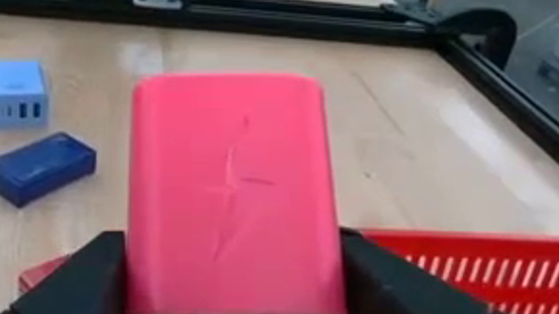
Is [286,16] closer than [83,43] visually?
No

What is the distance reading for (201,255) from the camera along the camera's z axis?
0.288 ft

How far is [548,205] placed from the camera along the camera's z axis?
46.8cm

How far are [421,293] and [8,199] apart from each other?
0.312 m

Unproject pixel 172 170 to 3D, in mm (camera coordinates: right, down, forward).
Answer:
(-16, 2, 92)

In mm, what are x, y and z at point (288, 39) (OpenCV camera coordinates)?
(6, -123, 667)

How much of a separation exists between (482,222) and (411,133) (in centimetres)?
11.4

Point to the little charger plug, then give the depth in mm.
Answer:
(232,193), 91 mm

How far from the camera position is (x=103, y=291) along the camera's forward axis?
7.7 cm

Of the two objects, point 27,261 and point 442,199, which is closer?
point 27,261

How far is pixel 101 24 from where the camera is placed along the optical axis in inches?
23.87

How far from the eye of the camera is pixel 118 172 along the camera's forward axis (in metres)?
0.393

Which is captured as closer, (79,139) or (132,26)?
(79,139)

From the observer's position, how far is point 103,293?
0.252 feet

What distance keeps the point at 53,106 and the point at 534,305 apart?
1.088 feet

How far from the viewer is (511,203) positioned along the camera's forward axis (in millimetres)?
461

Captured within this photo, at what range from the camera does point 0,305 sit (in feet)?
0.914

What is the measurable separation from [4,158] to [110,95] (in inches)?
5.59
